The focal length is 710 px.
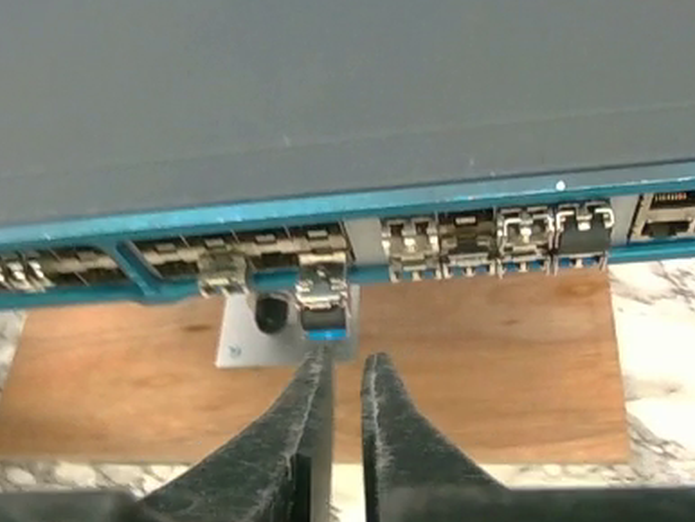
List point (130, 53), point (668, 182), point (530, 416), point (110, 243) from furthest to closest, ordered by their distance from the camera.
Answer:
point (530, 416)
point (130, 53)
point (110, 243)
point (668, 182)

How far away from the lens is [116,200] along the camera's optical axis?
188mm

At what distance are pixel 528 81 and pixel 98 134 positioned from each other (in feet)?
0.390

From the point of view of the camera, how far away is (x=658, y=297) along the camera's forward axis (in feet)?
1.528

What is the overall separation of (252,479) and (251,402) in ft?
1.332

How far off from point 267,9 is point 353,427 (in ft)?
0.996

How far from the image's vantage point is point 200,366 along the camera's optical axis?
503mm

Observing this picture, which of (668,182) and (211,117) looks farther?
(211,117)

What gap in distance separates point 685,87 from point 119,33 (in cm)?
16.4

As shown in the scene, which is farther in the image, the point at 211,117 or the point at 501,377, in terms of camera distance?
the point at 501,377

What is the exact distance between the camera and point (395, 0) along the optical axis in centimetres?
20.7

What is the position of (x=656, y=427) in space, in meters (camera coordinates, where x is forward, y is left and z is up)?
(0.422, -0.190, -0.103)

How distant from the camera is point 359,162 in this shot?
7.11 inches

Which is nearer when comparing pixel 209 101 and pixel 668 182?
pixel 668 182

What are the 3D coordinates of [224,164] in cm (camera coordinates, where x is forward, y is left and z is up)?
(18.8, 3.2, 2.5)

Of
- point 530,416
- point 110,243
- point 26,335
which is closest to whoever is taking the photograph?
point 110,243

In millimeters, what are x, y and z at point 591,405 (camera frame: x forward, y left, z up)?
(425, -150, -89)

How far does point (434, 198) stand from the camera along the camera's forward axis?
0.566ft

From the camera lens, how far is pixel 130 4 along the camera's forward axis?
0.745ft

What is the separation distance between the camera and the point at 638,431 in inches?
16.66

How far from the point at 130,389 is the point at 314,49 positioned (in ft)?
1.210

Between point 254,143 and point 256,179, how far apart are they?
0.012m

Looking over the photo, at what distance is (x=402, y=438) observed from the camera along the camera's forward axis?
9.6 cm
